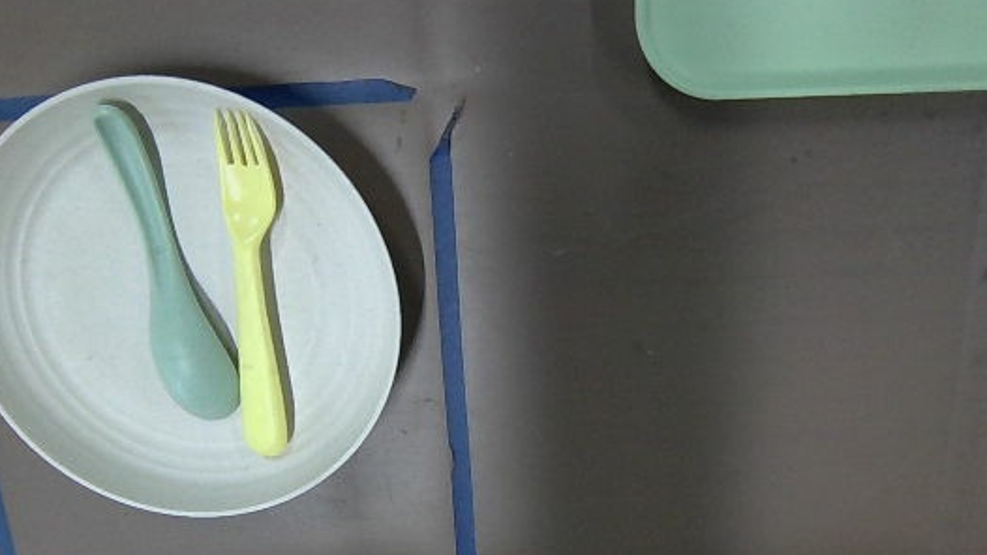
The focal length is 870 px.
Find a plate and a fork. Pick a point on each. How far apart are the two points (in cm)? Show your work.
Plate: at (47, 250), depth ≈ 39.8 cm
Fork: at (246, 180), depth ≈ 37.6 cm
Offset across the image ≈ 10.2 cm
Depth offset = 39.8 - 37.6 = 2.2 cm
Distance = √(offset across the image² + depth offset²) = √(10.2² + 2.2²) = 10.4 cm
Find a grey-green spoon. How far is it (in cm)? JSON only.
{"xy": [197, 372], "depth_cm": 40.6}
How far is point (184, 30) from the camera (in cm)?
37.3
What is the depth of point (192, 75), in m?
0.379
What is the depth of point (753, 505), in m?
0.431
